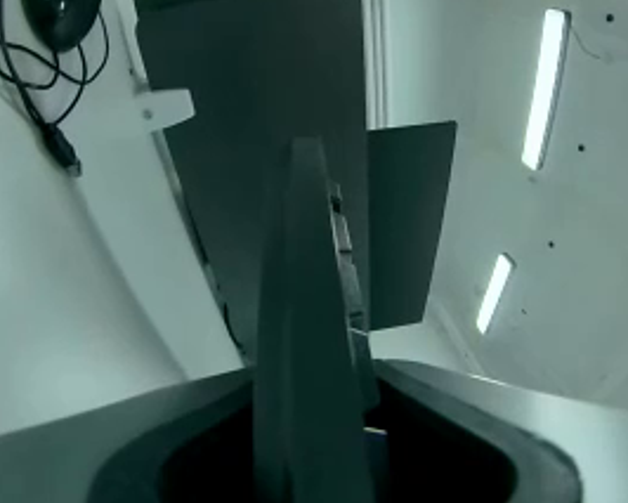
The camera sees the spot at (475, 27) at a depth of 2.98 meters.
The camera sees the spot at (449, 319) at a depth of 5.18 meters.
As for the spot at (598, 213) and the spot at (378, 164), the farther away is the spot at (598, 213).
